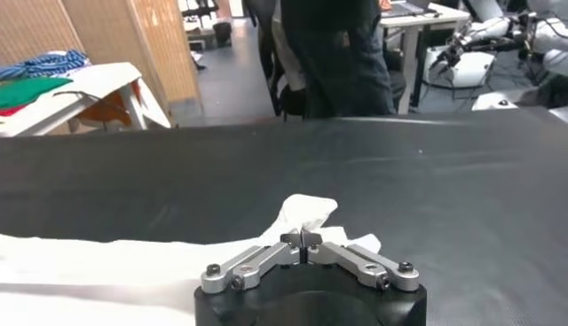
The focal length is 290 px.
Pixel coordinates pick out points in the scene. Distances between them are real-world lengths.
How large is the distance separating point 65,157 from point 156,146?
0.187 m

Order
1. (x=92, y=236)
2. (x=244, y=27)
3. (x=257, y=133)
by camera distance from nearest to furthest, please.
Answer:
1. (x=92, y=236)
2. (x=257, y=133)
3. (x=244, y=27)

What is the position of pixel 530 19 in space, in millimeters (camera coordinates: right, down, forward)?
(886, -535, 1050)

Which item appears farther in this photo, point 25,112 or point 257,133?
point 25,112

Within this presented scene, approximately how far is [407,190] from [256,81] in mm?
3078

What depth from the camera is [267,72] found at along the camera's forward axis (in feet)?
5.440

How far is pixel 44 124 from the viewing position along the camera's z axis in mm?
809

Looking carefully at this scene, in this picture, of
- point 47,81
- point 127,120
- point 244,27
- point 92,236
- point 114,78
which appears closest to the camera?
point 92,236

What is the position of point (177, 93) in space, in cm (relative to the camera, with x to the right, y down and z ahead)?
(-96.4, -65.7, 258.1)

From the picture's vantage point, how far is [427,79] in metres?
2.459

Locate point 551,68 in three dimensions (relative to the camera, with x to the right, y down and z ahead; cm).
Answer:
(125.9, -46.8, 137.2)

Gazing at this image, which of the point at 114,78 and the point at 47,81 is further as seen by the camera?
the point at 114,78

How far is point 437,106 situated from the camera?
2.229 meters

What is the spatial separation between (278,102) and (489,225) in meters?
1.535

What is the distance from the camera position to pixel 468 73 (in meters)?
2.307

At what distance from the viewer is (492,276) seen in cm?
27.5

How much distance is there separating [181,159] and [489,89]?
270.5 cm

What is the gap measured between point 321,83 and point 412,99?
145.4cm

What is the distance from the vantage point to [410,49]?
53.56 inches

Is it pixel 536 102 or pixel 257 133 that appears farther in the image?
pixel 536 102

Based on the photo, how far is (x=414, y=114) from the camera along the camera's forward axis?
539mm

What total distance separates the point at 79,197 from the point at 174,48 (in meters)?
2.273

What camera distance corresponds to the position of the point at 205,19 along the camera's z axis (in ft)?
17.984
